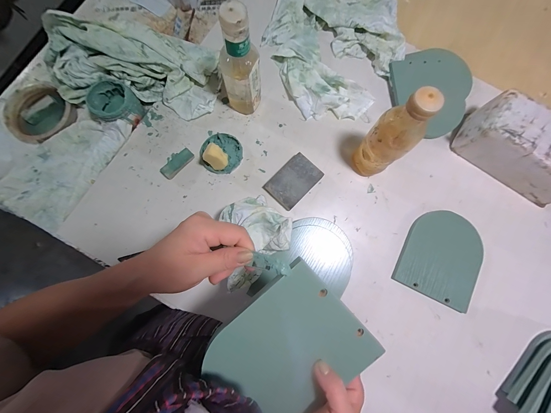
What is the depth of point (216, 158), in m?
0.44
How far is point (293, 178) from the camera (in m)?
0.46
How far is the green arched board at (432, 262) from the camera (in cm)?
46.3
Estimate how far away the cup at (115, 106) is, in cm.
46.9
